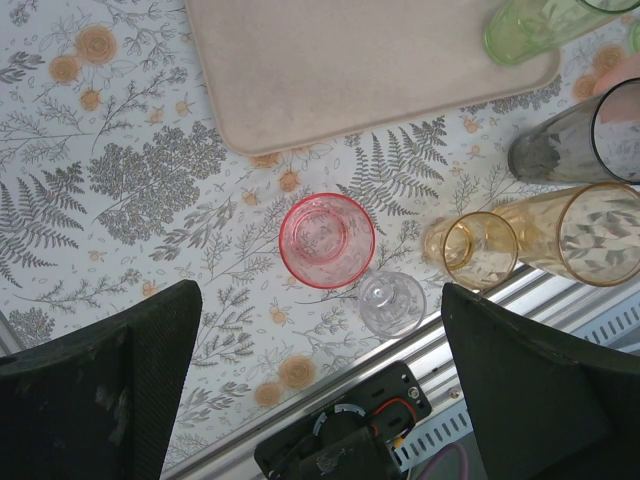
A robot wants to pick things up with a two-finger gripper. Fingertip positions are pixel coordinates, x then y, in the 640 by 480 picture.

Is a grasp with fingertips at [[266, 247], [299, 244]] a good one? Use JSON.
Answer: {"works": true}

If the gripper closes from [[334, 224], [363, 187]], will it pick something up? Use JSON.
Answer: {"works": true}

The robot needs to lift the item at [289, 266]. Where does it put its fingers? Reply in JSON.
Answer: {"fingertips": [[293, 285], [309, 261]]}

